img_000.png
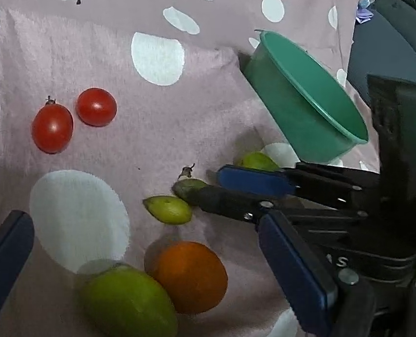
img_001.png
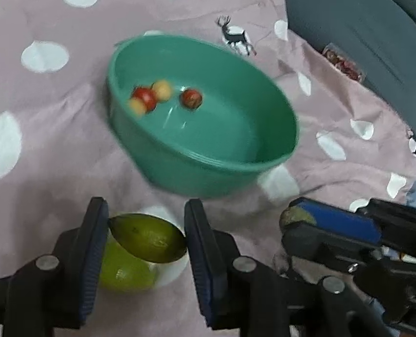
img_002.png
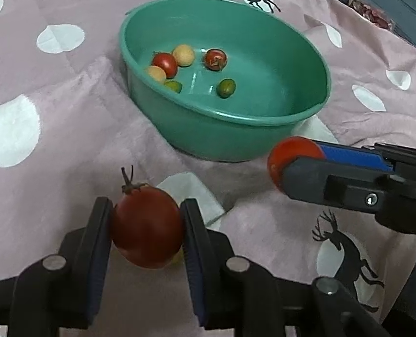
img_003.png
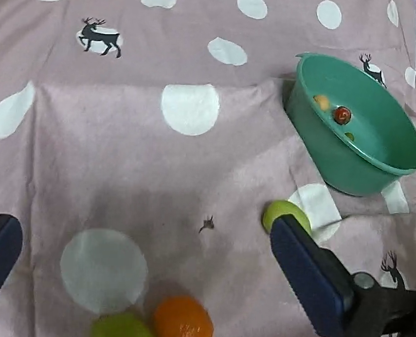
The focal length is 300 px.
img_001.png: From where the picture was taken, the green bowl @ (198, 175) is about 24.3 cm away.
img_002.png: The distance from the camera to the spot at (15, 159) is 21.8 cm.
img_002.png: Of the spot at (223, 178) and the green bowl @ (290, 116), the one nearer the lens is the green bowl @ (290, 116).
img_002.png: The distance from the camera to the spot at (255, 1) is 52.7 cm.
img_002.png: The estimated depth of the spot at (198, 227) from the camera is 10.2 cm.
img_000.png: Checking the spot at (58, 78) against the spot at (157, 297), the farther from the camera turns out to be the spot at (58, 78).
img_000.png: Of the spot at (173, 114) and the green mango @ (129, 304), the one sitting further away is the spot at (173, 114).
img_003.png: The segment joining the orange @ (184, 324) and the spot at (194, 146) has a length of 18.1 cm.
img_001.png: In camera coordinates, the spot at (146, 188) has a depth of 24.3 cm.
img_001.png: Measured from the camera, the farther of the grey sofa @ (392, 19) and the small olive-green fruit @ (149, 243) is the grey sofa.
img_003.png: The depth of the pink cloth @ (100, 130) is 27.1 cm.
